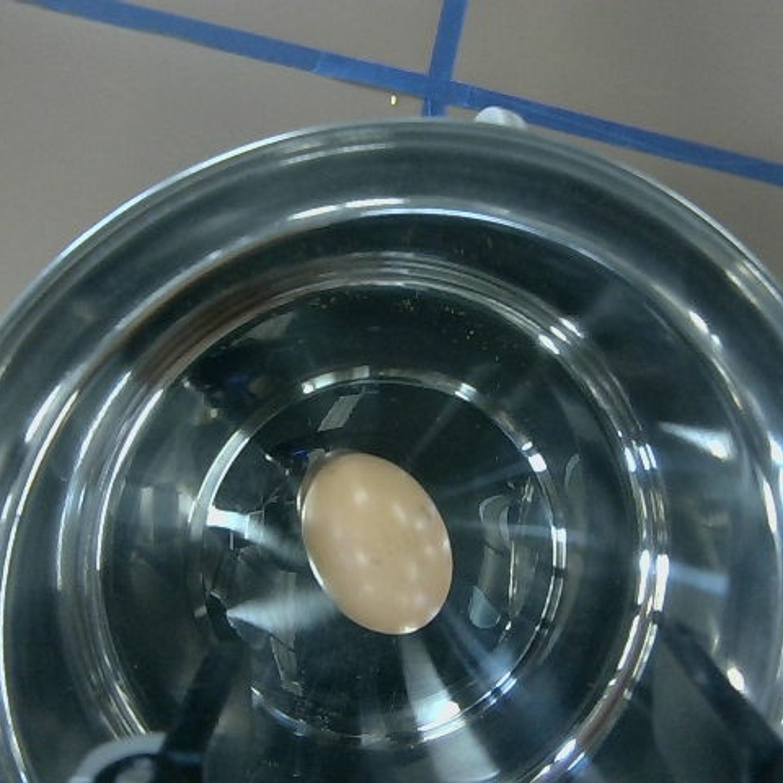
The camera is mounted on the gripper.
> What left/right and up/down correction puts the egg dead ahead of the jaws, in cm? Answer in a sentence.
The horizontal and vertical correction to target the egg is 1.7 cm to the left and 0.6 cm up.
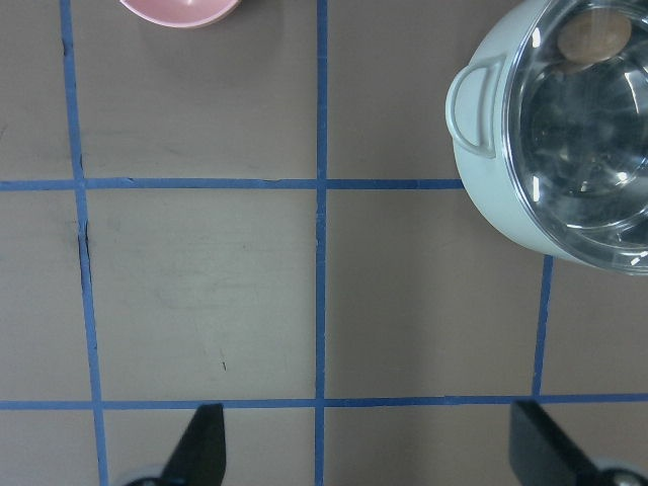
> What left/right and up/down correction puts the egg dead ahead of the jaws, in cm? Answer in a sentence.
The horizontal and vertical correction to target the egg is 21.4 cm to the right and 20.8 cm up.
